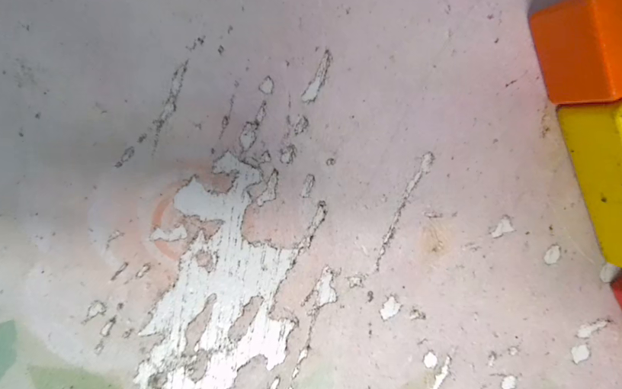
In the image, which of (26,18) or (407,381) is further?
(407,381)

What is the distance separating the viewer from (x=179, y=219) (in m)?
0.160

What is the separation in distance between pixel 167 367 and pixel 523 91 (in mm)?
146

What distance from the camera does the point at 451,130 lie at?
0.561ft

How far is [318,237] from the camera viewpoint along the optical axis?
0.552 feet

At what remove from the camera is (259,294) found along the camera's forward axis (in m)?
0.168

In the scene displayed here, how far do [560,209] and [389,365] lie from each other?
0.081 metres

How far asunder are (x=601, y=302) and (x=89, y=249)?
0.182 metres

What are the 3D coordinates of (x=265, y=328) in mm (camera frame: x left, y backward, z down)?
(15, -170, 42)

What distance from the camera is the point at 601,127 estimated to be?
0.522 ft

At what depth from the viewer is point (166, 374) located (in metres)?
0.166

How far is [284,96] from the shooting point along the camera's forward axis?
6.29 inches

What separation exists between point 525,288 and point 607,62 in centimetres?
7.8

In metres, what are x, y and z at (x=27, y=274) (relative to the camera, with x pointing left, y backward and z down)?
(0.085, -0.155, 0.023)

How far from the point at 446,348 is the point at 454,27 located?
10.4cm

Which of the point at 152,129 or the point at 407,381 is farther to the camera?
the point at 407,381

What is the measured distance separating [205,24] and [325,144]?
0.161ft

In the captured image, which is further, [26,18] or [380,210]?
[380,210]

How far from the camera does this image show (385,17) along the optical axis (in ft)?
0.530

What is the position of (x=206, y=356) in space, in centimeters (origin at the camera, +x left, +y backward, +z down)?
(3.4, -16.8, 5.0)

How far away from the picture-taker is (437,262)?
0.581 ft
